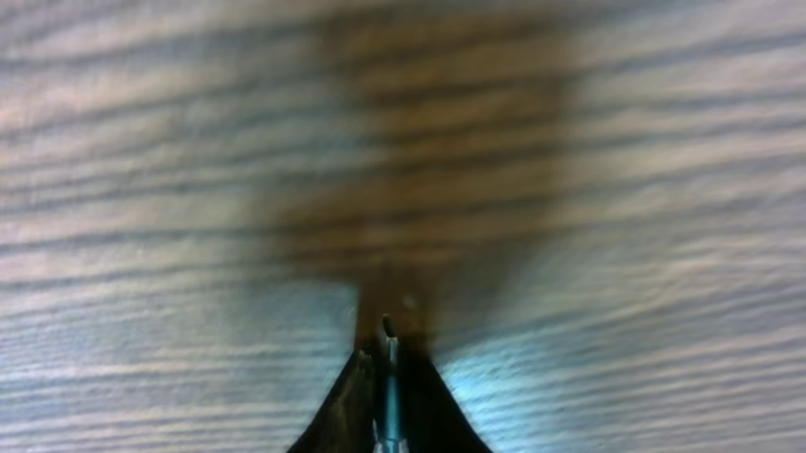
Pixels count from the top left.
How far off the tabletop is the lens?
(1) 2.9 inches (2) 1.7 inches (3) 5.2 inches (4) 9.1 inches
(1)
